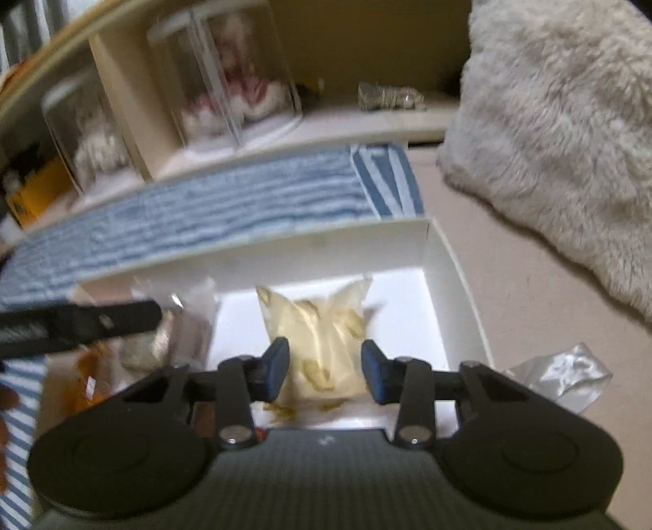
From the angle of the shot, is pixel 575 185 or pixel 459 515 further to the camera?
pixel 575 185

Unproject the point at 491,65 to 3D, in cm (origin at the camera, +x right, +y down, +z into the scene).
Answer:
(15.1, -19.2, 19.5)

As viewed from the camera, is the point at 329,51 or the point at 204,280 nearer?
the point at 204,280

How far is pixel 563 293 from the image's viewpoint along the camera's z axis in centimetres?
20.8

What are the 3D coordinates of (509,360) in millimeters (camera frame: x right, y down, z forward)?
(133, 61, 184)

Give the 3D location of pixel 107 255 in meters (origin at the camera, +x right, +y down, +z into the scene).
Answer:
(-0.264, -0.026, 0.297)

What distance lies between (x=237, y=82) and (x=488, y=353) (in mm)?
400

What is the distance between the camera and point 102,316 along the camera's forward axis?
0.103 m

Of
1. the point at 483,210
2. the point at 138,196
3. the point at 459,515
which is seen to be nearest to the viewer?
the point at 459,515

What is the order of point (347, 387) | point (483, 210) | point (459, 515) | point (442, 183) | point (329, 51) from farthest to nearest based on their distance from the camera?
point (329, 51)
point (442, 183)
point (483, 210)
point (347, 387)
point (459, 515)

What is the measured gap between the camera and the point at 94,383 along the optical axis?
0.178 m

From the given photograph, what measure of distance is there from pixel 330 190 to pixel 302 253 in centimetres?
10.7

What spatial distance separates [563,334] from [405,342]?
0.140 metres

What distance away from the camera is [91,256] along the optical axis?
301mm

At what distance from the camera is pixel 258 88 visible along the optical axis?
35.0 centimetres

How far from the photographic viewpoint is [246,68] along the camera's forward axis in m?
0.318

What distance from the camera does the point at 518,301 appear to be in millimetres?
213

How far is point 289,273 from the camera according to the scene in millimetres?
227

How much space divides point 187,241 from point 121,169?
0.269 m

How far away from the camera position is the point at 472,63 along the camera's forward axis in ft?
0.730

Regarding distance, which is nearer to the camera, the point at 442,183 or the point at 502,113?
the point at 502,113

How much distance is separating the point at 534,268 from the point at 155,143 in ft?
1.672

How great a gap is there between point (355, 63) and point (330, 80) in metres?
0.061
